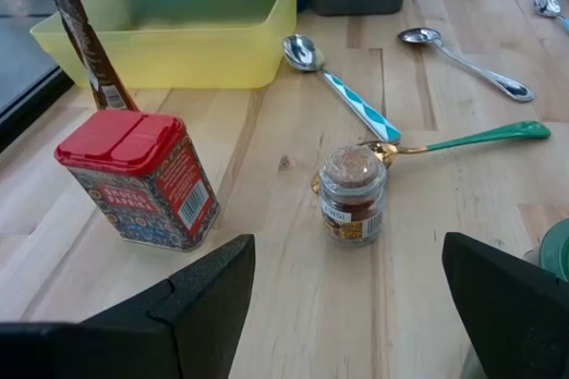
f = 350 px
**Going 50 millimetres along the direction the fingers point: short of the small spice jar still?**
Yes

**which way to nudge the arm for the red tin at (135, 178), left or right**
Pretty sure it's left.

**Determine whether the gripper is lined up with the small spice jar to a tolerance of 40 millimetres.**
Yes

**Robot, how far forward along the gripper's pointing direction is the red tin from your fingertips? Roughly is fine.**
Roughly 80 millimetres.

